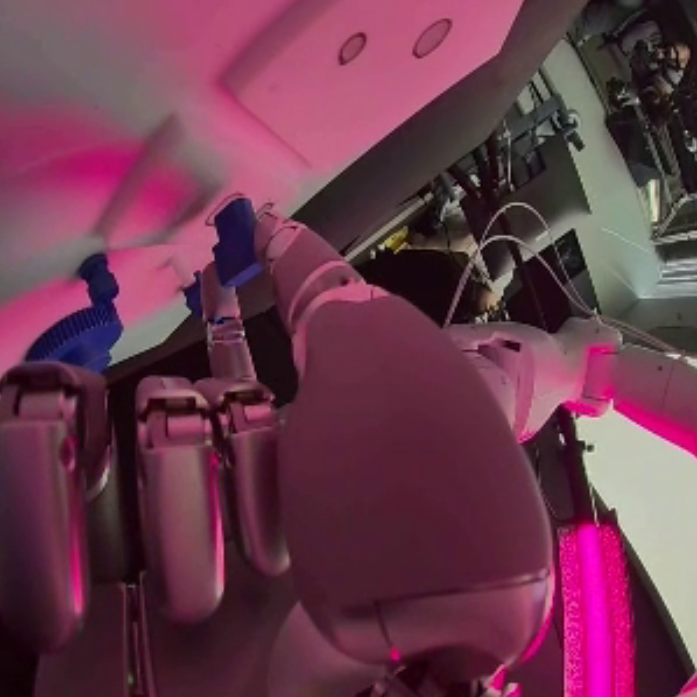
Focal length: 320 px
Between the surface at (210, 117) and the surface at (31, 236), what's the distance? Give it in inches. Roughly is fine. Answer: 3 inches
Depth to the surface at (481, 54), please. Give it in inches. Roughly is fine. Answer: 7 inches
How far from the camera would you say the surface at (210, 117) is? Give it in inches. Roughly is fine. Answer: 3 inches
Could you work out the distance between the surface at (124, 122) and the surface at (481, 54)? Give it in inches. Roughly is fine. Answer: 9 inches
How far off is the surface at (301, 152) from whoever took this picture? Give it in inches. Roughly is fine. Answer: 6 inches
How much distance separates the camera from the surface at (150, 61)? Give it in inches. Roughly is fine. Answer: 2 inches
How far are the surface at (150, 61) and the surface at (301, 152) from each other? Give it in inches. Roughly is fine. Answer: 4 inches
